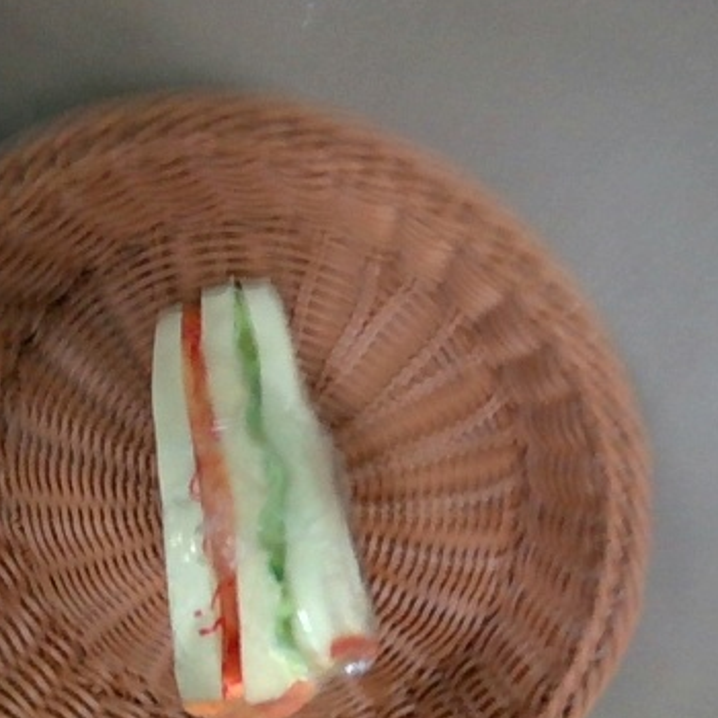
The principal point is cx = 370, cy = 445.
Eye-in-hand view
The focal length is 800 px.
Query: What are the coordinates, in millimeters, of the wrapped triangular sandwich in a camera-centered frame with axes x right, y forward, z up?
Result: (-36, 244, -28)
